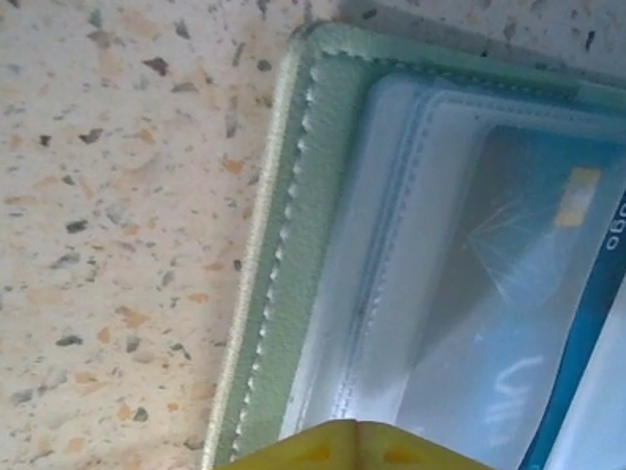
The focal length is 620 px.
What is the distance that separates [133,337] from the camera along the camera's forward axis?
8.5cm

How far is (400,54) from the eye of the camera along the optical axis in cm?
8.6

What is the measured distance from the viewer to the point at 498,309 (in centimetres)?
10.6

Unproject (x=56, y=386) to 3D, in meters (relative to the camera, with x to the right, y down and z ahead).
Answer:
(-0.034, 0.020, 0.082)

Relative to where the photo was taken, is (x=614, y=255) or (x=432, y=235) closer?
(x=432, y=235)

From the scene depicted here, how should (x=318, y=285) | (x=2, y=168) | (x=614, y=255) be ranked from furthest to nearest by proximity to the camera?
1. (x=614, y=255)
2. (x=318, y=285)
3. (x=2, y=168)

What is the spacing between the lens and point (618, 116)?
0.10m

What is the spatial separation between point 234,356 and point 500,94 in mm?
56

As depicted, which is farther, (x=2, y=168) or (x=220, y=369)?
(x=220, y=369)

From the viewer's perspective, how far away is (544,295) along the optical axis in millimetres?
111

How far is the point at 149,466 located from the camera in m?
0.10

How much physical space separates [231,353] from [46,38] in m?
0.05

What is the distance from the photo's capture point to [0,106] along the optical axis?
0.218 ft

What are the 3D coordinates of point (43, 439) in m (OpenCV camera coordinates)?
(-0.036, 0.027, 0.085)

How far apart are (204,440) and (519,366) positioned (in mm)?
59

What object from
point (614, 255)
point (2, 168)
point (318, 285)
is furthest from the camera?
point (614, 255)

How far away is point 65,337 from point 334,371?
0.04 metres

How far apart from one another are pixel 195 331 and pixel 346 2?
0.164 feet

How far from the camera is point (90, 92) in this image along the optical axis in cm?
7.0

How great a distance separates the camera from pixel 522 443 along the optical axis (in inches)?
5.02

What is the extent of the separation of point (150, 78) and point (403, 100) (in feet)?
0.11

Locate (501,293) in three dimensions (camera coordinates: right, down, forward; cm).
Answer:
(3.3, 1.0, 10.4)

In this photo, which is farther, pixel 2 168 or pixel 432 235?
pixel 432 235
